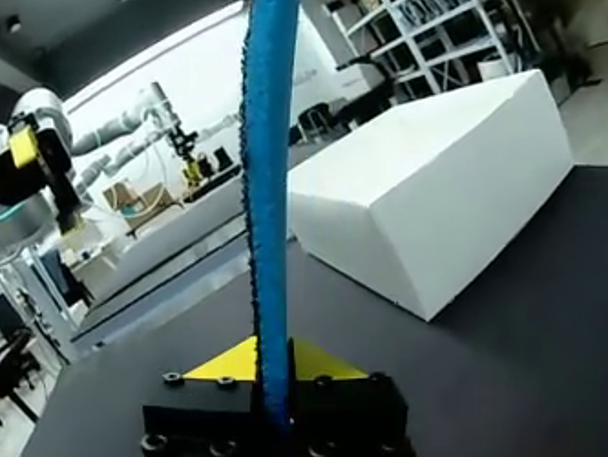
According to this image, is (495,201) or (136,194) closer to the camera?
(495,201)

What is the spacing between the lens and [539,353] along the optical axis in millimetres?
249

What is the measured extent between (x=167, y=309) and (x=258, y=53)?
882mm

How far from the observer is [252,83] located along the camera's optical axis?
0.210 ft

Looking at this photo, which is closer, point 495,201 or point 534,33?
point 495,201

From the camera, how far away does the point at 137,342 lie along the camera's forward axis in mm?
734

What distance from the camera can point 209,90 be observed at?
14.600 feet

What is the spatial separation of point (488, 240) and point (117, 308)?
110.0 cm

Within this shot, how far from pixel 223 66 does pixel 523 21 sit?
3.509 metres

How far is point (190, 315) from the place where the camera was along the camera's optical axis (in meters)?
0.723

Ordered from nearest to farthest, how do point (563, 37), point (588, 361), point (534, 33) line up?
point (588, 361) → point (534, 33) → point (563, 37)

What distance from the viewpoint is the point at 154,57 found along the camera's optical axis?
412.3cm

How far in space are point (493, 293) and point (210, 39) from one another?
16.168 feet

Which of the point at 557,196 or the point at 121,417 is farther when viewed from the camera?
the point at 121,417

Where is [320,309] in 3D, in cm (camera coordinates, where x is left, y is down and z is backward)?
(-2.2, 10.8, -50.1)

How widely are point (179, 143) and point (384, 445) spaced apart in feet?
5.208

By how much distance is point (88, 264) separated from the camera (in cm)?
394.5

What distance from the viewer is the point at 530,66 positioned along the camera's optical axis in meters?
2.534

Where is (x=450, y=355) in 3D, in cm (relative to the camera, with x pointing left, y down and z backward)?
(-12.9, 11.3, -30.8)

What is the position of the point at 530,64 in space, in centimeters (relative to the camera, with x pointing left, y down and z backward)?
(-187.8, -127.7, -253.0)

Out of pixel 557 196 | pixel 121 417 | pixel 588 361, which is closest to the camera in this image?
pixel 588 361

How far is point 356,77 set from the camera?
134.50 inches

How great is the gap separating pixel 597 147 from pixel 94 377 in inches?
101.25
